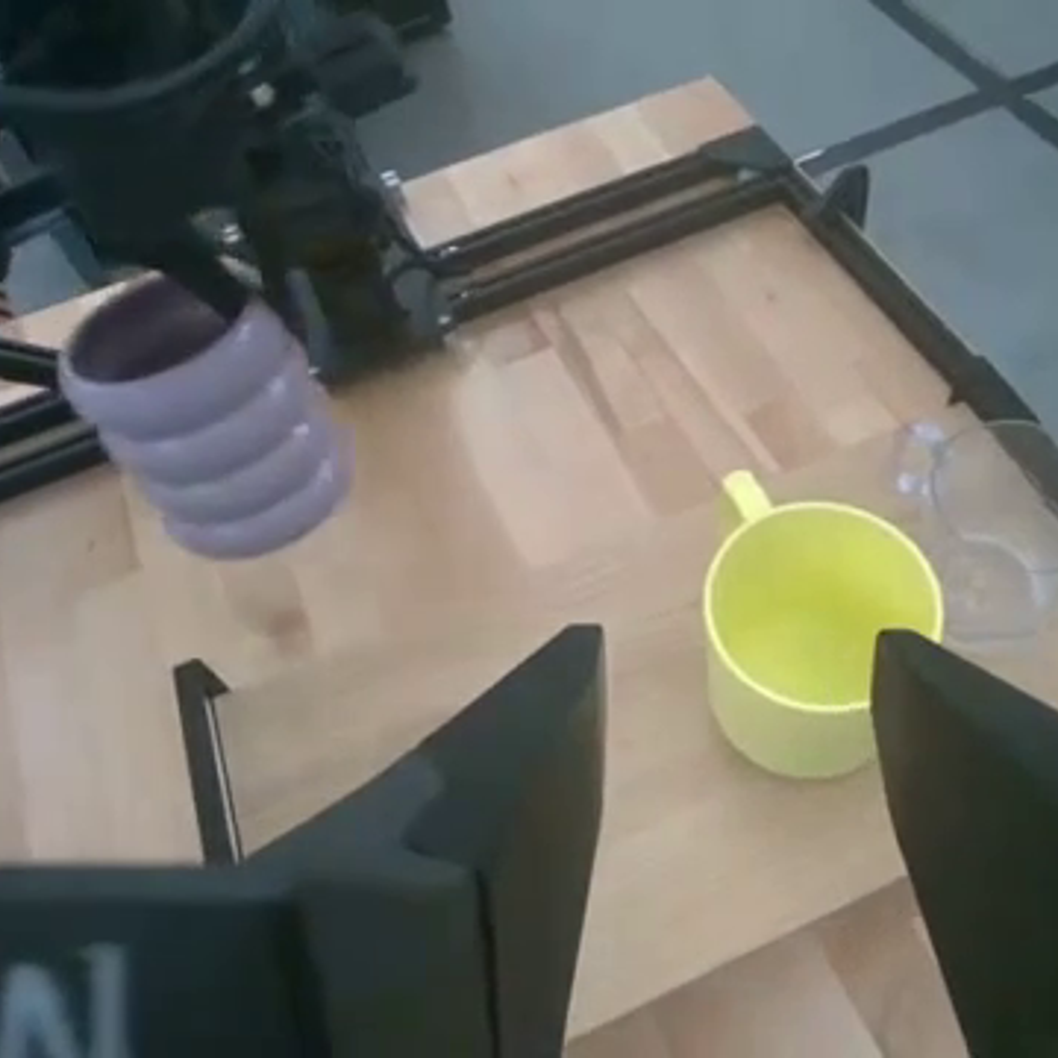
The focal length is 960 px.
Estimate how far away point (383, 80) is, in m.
0.35
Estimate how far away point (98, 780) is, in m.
0.58
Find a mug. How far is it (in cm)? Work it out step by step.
Position in the image: (213, 430)
Opposite edges: (121, 291), (307, 534)
Apparent size = sqrt((307 - 121)**2 + (534 - 291)**2) = 306 px
Actual size ~ 12.6 cm
Distance = focal length * actual size / apparent size = 960 * 12.6 / 306 = 39.5 cm
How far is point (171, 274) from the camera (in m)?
0.36
